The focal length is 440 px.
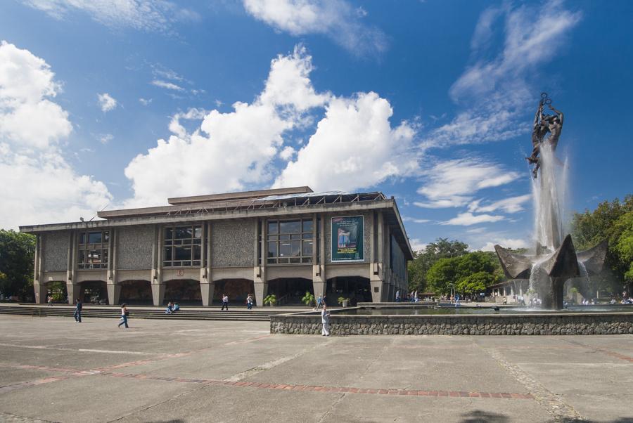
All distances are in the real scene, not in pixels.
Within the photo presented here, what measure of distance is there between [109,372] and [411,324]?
11089 mm

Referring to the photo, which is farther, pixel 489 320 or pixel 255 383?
pixel 489 320

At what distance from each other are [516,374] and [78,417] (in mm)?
8176

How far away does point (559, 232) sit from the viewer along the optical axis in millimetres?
23750

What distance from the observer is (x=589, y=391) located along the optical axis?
7492mm

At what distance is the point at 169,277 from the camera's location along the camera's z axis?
146 ft

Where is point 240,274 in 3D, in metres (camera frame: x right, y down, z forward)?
(-7.35, 6.06, 42.19)

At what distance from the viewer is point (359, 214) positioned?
39.2m

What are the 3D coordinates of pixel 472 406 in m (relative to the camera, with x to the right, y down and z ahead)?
(2.42, 3.01, 6.76)

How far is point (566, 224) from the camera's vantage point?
79.7 feet

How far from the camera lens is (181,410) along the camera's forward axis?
6.95m

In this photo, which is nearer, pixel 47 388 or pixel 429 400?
pixel 429 400

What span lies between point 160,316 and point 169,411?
88.1ft

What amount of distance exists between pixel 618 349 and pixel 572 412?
757 cm

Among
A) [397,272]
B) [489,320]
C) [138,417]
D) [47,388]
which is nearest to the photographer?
[138,417]

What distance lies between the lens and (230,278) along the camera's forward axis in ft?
145

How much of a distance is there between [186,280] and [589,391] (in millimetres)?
45932

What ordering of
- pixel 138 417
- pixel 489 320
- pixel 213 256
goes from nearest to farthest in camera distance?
pixel 138 417 → pixel 489 320 → pixel 213 256

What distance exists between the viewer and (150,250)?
45594mm

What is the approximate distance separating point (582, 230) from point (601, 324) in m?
41.7

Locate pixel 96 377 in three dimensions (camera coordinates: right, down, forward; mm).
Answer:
(-4858, 3677, 9680)

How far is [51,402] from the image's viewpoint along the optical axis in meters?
7.58
